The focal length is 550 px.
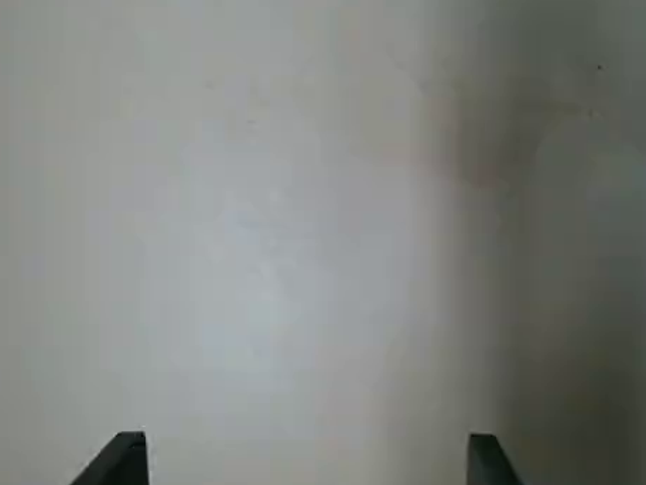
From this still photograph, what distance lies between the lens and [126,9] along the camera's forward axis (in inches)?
22.28

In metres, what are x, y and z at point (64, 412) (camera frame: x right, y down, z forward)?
(-0.306, 0.201, 0.649)

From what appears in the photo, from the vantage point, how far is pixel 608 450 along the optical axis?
1.985 feet

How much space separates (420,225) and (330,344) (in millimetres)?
165

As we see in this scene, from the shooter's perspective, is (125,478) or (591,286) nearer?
(125,478)

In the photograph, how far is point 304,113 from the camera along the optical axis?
570 mm

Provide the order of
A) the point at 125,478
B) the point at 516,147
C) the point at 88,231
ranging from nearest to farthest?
the point at 125,478 → the point at 516,147 → the point at 88,231

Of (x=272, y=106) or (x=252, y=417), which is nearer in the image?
(x=272, y=106)

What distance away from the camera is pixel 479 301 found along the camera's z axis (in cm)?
58.8

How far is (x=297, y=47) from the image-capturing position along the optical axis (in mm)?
559

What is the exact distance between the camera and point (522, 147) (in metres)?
0.56

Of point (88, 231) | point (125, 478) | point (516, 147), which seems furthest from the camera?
point (88, 231)

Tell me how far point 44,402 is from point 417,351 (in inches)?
17.42

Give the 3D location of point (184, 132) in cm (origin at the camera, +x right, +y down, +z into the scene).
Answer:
(-14.4, -11.5, 58.2)

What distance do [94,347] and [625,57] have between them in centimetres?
64.6

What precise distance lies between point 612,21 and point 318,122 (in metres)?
0.30

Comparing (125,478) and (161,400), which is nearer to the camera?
(125,478)

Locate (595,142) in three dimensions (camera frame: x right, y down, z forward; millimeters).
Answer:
(278, -102, 552)

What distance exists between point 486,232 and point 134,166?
0.38 meters

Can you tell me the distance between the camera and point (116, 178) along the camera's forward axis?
596mm

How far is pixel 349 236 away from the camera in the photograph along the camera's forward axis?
588 mm

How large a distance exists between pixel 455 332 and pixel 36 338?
0.48 metres

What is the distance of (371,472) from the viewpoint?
633mm
